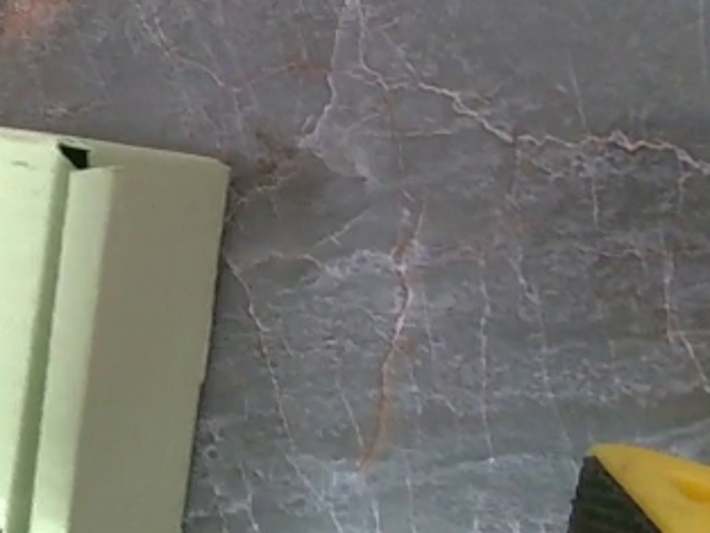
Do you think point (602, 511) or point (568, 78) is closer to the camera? point (602, 511)
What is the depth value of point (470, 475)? about 142 millimeters
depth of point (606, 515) about 90 millimeters
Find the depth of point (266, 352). about 151 millimeters
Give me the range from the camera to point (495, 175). about 138 millimeters
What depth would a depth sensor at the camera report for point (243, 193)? about 150 millimeters
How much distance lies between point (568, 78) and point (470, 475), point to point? about 62 millimeters
